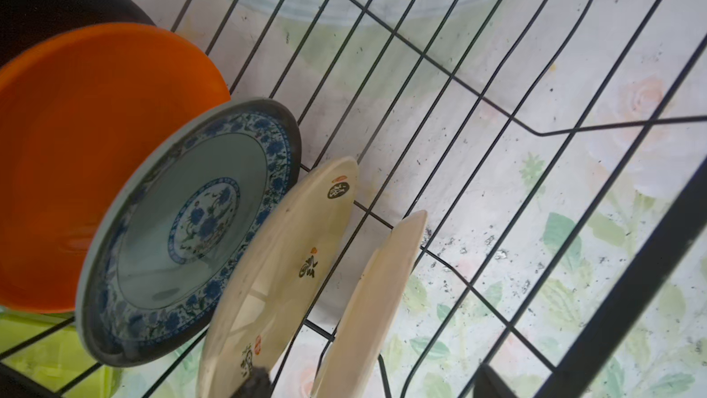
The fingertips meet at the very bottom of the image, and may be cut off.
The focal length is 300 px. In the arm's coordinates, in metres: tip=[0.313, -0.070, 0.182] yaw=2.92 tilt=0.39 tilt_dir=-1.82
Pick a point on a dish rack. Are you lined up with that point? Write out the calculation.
Dish rack: pixel (652, 271)
Going straight down, the gripper lands at: (369, 339)
Error right in the picture: about 0.105 m
Error up in the picture: about 0.029 m
Picture right, in the arm's axes = (cos(yaw), sin(yaw)) = (cos(2.92), sin(2.92)) = (-0.976, 0.220)
Picture up, in the arm's axes = (-sin(yaw), cos(yaw)) = (-0.220, -0.976)
Move = error right * picture right + error up * picture up = 0.105 * (-0.976, 0.220) + 0.029 * (-0.220, -0.976) = (-0.109, -0.005) m
Goal = tip + move = (0.313, -0.070) + (-0.109, -0.005) = (0.204, -0.075) m
Length of the move = sqrt((-0.109)^2 + (-0.005)^2) = 0.109 m
Lined up (within 0.02 m)? 0.109 >= 0.02, so no
